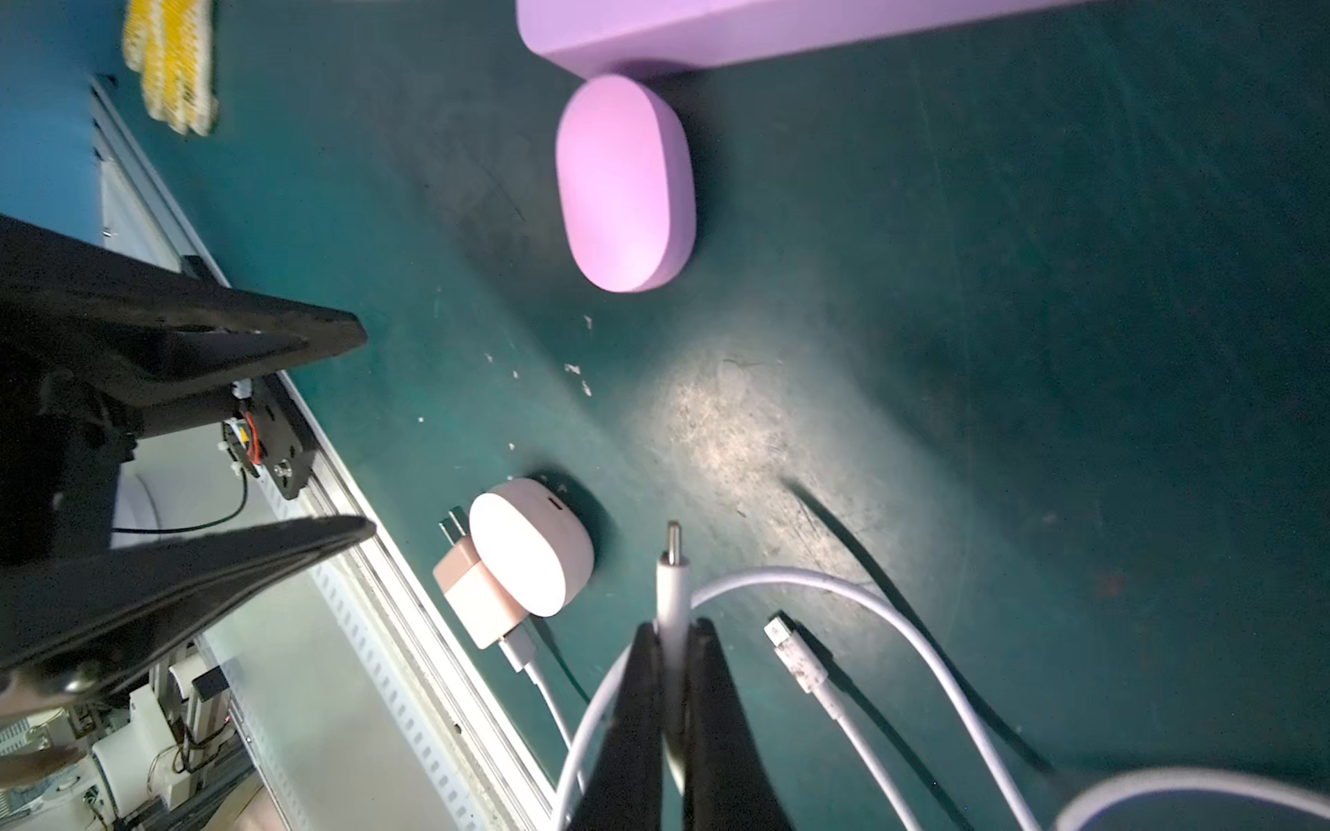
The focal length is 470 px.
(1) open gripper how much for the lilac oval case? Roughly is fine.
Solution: 4 centimeters
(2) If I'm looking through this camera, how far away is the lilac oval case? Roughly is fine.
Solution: 14 centimeters
